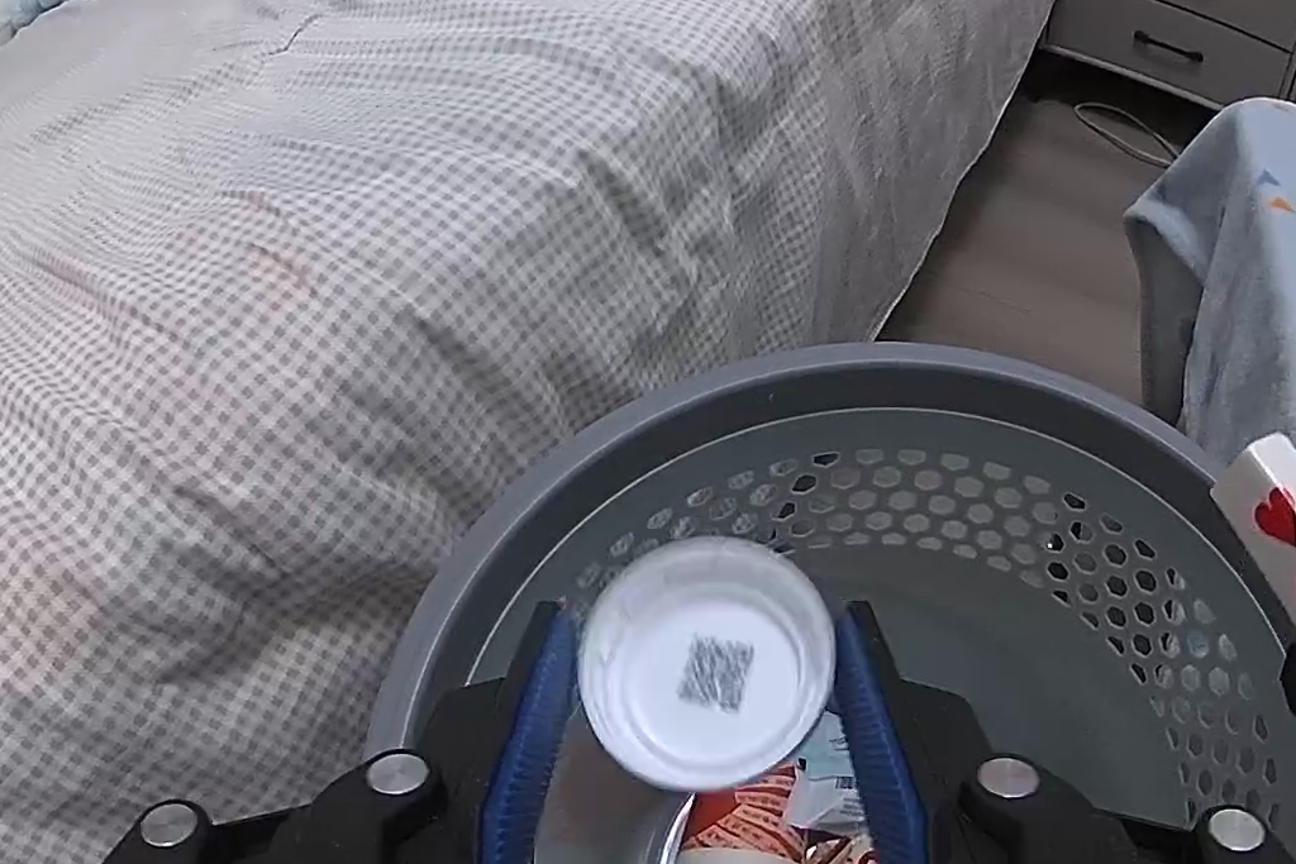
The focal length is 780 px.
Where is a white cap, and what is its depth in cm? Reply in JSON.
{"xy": [708, 652], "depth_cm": 11.9}
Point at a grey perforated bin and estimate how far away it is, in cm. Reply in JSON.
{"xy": [1038, 549], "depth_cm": 25.6}
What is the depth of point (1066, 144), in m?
1.18
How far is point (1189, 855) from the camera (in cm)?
6.4
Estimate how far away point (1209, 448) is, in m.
0.34
